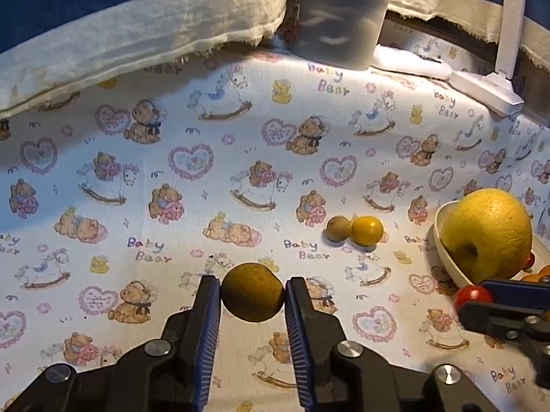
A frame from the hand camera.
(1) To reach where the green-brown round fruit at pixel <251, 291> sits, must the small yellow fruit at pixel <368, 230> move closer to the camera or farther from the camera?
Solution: closer
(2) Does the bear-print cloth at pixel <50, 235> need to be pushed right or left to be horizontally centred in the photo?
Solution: right
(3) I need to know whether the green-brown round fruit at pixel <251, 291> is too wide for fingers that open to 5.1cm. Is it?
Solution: Nope.
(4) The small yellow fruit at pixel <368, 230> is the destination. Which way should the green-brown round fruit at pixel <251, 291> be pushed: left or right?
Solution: right
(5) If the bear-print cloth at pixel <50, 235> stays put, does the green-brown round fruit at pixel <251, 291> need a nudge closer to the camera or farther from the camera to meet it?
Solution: farther
